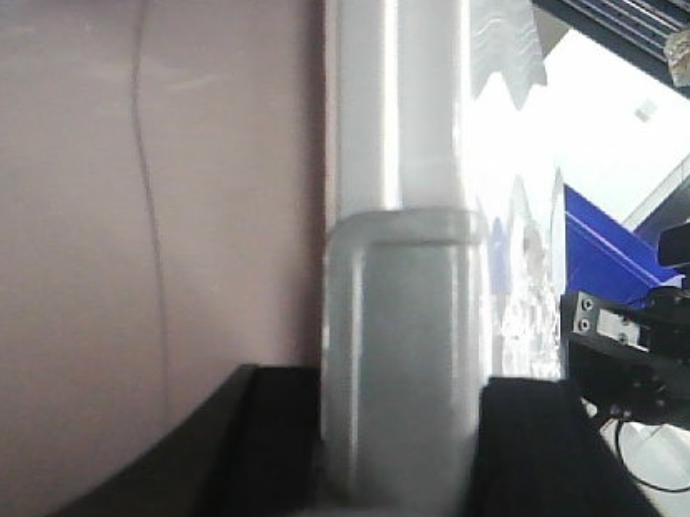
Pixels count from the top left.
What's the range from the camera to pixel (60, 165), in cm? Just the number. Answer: 14.4
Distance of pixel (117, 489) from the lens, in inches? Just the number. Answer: 3.2
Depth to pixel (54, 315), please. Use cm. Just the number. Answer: 14.2
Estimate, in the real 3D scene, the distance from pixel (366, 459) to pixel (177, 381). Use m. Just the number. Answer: 0.051
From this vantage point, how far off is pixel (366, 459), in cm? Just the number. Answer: 9.4
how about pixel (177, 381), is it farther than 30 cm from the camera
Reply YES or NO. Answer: NO.
